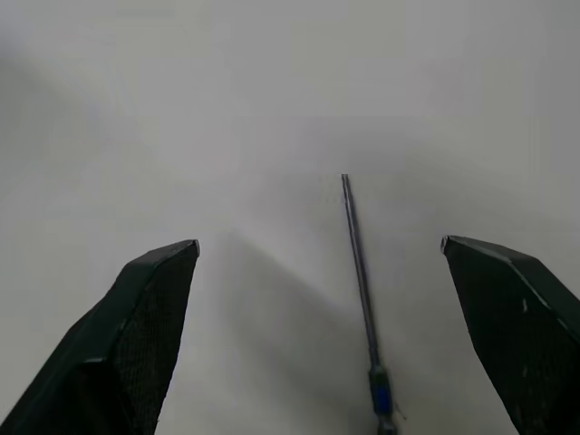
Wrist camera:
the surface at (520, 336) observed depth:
67 mm.
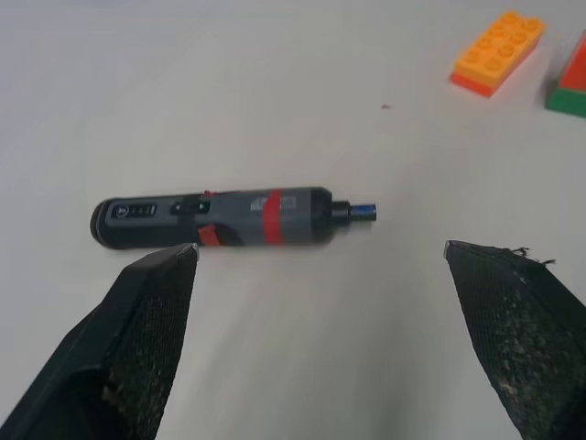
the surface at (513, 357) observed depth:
72 mm.
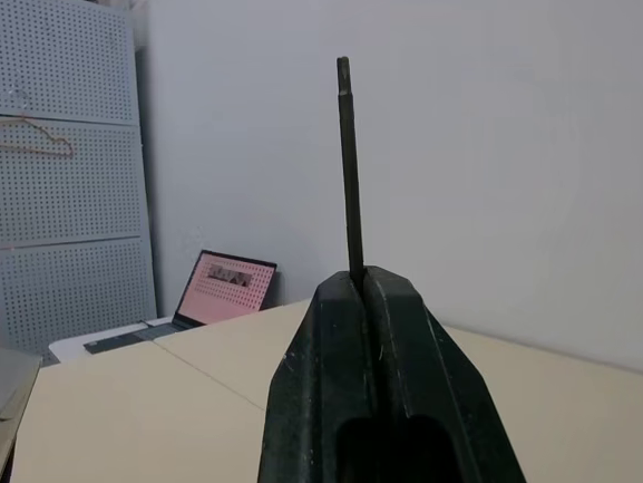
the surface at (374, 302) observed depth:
81 mm.
